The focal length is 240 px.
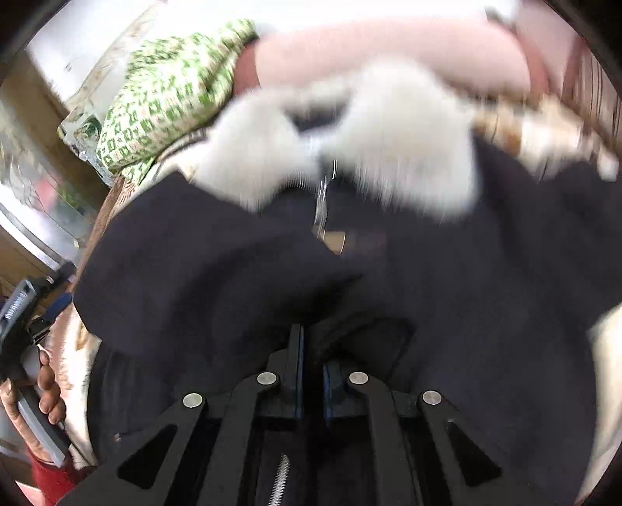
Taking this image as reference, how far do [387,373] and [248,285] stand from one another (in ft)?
0.329

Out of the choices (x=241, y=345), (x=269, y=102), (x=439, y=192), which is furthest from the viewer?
(x=269, y=102)

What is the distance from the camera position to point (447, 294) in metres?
0.147

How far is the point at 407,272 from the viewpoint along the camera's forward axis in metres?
0.165

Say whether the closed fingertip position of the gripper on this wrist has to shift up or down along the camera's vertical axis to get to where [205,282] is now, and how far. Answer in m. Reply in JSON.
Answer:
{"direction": "up", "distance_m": 0.027}

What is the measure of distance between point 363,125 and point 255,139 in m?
0.118

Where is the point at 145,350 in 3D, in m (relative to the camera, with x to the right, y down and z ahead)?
(-0.117, 0.059, 0.137)

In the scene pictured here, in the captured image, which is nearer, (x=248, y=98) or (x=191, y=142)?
(x=248, y=98)

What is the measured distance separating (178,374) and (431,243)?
0.693ft

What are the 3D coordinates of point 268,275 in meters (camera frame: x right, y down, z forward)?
(-0.023, 0.004, 0.145)

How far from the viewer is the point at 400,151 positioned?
0.180 meters

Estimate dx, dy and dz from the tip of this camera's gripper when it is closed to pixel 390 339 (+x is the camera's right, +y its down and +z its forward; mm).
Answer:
(50, 7, 6)

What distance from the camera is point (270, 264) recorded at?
0.147 meters

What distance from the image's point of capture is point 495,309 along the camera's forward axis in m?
0.129

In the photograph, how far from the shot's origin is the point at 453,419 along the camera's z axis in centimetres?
5.2

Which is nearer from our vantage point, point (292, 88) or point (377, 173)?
point (377, 173)

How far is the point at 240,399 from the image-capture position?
0.218ft

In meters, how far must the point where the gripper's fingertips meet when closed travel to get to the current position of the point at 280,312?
0.021

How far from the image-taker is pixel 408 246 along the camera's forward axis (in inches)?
6.94

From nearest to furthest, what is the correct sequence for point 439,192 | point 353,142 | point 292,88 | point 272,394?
point 272,394
point 439,192
point 353,142
point 292,88

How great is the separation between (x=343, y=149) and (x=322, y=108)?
0.478ft

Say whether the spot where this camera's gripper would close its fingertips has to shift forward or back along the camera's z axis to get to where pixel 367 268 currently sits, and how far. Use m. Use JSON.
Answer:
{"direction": "forward", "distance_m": 0.042}

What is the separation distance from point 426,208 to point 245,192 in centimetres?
17.7

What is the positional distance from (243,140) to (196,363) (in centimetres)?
23.2

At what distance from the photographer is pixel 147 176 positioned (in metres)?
0.526

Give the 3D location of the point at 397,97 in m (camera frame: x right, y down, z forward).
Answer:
(0.089, -0.169, 0.180)

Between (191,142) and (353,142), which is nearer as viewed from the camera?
(353,142)
